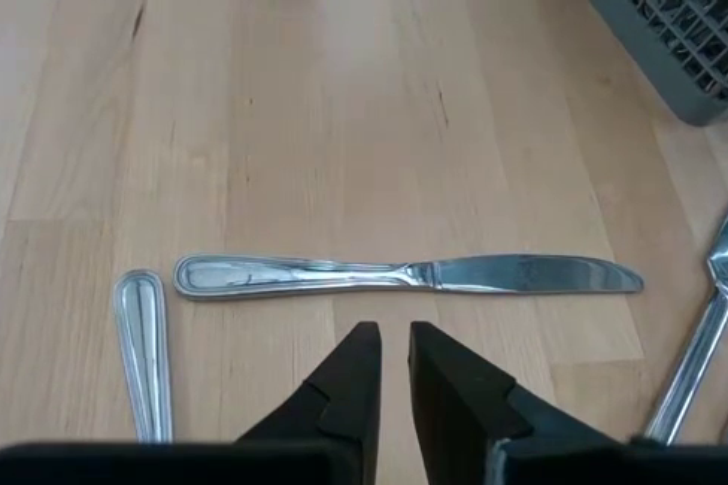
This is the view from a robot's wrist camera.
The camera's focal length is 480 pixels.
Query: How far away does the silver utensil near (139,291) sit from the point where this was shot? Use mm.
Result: 201
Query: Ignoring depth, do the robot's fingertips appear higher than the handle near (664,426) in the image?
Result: Yes
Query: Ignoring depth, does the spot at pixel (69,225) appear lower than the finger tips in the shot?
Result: No
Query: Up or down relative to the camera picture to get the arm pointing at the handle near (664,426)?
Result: down
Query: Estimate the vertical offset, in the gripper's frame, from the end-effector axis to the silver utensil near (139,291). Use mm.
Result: down: 25
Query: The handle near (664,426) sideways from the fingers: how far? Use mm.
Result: right: 124
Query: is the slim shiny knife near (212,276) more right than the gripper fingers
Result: No
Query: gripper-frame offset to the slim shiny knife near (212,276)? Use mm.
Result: left: 68, down: 21 and forward: 96
